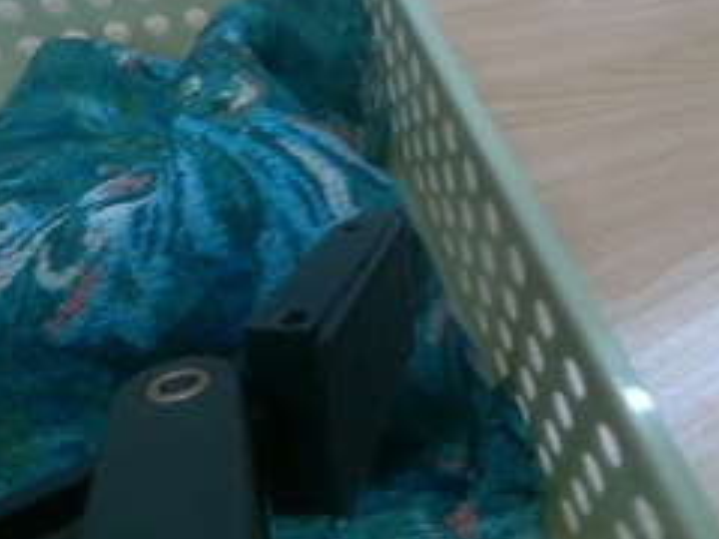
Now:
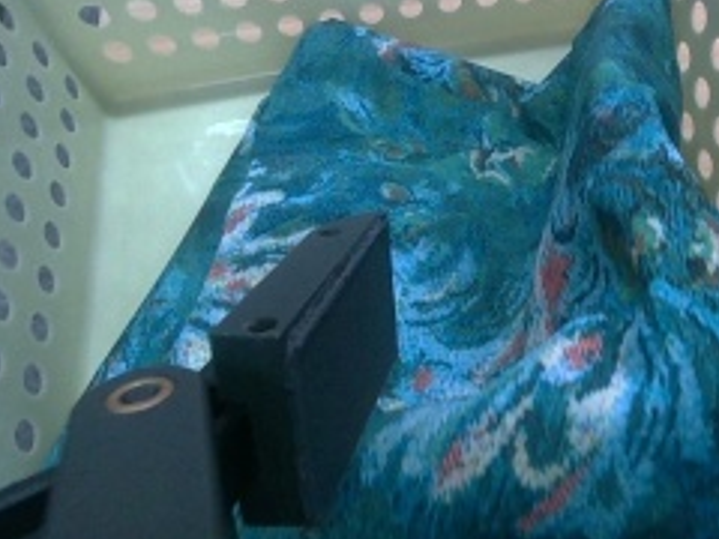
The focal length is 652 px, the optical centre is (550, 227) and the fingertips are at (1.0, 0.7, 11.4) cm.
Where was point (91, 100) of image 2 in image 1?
out of view
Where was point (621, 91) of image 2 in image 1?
[223, 10]
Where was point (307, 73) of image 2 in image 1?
[43, 84]
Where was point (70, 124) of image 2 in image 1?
out of view
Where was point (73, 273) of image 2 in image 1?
out of view
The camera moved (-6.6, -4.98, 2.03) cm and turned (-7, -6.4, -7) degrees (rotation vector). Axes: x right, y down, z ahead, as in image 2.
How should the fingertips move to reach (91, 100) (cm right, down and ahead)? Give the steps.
Match in image 1: out of view, so can't triangulate
Depth ≈ 23.1 cm
Right of the camera ≈ -16.4 cm
Down from the camera ≈ -4.6 cm
From the fingertips = (right, down, depth) − fingertips = (-16.4, -4.6, 23.1) − (1.0, 0.7, 11.4) = (-17.4, -5.3, 11.7) cm
Would closing now pinch that exact spot? no
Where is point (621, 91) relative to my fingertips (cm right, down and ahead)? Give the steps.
Match in image 1: (223, 10)
Lens distortion: small
With the camera's turn undone = (223, 10) rotated by (7, 6.4, 7) degrees = (329, -105)
Disparity in x = 329 − 621 = -292 px
Pixels from centre = 329 − 550 = -221 px
Depth = (focal length × move right − pixels from centre × move ahead) / disparity = (652 × (-6.6) − (-221) × 2.03) / (-292) = (-4303.2 − (-448.63)) / (-292) = -3854.57 / (-292) = 13.2 cm
Right of the camera = (x − centre x) × depth / focal length = (621 − 550) × 13.2 / 652 = 1.4 cm
Down from the camera = (y − centre y) × depth / focal length = (91 − 227) × 13.2 / 652 = -2.8 cm
From the fingertips = (right, down, depth) − fingertips = (1.4, -2.8, 13.2) − (1.0, 0.7, 11.4) = (0.4, -3.5, 1.8) cm
Would closing now pinch that exact spot? no
